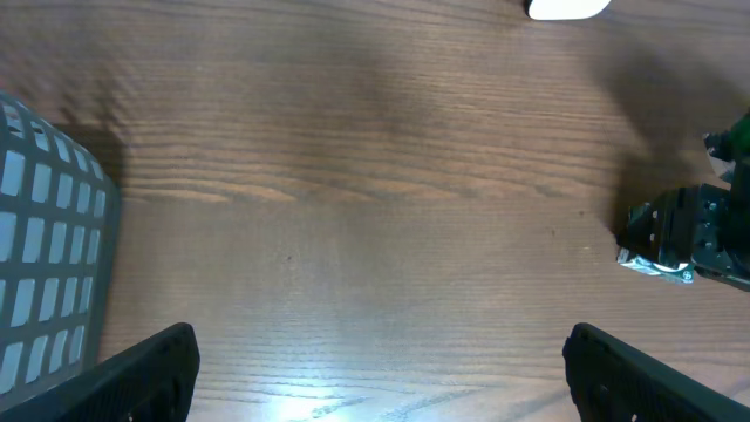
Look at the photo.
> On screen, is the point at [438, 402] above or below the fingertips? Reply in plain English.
In the image, the point at [438, 402] is below the fingertips.
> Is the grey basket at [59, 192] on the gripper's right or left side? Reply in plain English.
The lateral correction needed for the grey basket at [59, 192] is to the left.
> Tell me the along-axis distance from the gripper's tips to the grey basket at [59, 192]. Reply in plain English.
Looking down the gripper's axis, the fingertips are behind the grey basket at [59, 192] by 15.7 cm.
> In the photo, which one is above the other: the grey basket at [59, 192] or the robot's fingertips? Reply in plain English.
In the photo, the grey basket at [59, 192] is above the robot's fingertips.
